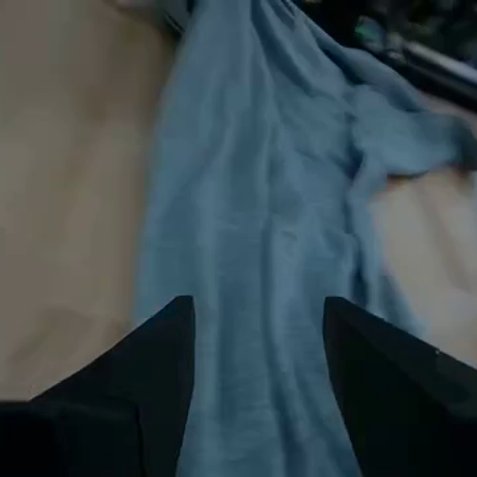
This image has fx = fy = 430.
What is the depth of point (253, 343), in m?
0.199
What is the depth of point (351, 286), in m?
0.237
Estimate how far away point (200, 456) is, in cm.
16.1
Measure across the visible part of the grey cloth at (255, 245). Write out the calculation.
Actual size ≈ 15.0 cm
Opposite edges: (147, 209), (396, 292)
Size in pixels = √((396 - 147)² + (292 - 209)²) = 262 px
